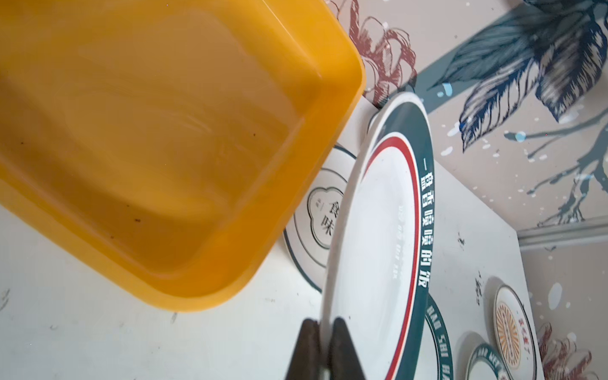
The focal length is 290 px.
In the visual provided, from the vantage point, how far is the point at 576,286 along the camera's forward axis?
0.69m

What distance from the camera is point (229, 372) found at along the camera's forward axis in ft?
0.83

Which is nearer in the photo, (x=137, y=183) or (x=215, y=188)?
(x=137, y=183)

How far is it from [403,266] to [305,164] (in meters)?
0.12

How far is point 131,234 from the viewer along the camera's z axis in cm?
23.0

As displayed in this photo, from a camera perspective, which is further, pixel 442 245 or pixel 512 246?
pixel 512 246

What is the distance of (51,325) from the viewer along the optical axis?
19.6 centimetres

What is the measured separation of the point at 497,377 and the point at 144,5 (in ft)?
2.34

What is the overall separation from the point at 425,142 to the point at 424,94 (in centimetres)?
34.1

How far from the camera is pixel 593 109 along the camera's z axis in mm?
445

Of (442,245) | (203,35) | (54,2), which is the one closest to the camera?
(54,2)

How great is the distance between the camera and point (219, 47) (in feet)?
1.03

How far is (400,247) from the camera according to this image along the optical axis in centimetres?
21.1

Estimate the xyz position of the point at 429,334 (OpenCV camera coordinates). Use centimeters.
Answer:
(18.1, 19.3, 41.5)

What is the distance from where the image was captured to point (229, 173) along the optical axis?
11.21 inches

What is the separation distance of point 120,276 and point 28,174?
0.11 metres

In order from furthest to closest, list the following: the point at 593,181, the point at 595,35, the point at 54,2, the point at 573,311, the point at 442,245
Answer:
the point at 573,311, the point at 593,181, the point at 442,245, the point at 595,35, the point at 54,2

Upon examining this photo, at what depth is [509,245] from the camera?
0.73 meters

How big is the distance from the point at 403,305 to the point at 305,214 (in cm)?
14.8

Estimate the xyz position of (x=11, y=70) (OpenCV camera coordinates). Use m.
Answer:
(-0.205, -0.079, 0.209)

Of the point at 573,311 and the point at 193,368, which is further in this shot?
the point at 573,311

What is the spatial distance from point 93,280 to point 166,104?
14.2cm

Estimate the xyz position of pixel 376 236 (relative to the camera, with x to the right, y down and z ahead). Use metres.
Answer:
(0.047, 0.027, 0.183)
